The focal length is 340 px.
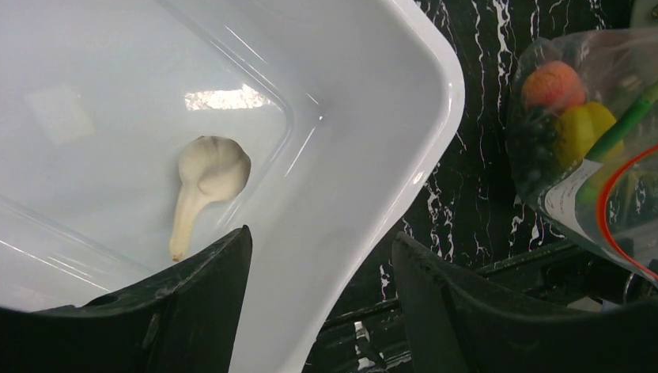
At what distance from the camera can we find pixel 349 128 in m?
0.288

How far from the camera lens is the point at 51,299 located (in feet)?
0.874

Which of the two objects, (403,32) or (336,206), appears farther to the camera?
(336,206)

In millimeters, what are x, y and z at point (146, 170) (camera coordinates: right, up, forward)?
(-152, 13, 282)

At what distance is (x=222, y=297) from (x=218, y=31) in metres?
0.254

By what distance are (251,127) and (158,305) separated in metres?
0.257

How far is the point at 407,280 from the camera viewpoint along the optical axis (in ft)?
0.391

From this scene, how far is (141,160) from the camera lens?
0.917ft

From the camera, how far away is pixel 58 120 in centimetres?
25.5

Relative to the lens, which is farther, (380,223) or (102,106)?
(102,106)

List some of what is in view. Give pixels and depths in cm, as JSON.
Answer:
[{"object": "beige garlic", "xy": [209, 175], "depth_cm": 27.8}, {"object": "white bin", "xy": [438, 100], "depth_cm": 21.5}]

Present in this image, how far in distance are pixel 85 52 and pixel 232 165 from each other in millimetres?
138

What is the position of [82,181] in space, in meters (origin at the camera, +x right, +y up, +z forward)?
(-0.195, 0.004, 0.265)

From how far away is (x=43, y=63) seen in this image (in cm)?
24.8

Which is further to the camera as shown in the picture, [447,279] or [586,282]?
[586,282]

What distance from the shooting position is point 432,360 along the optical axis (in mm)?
91

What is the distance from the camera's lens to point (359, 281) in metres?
0.376

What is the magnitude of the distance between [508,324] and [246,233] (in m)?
0.108
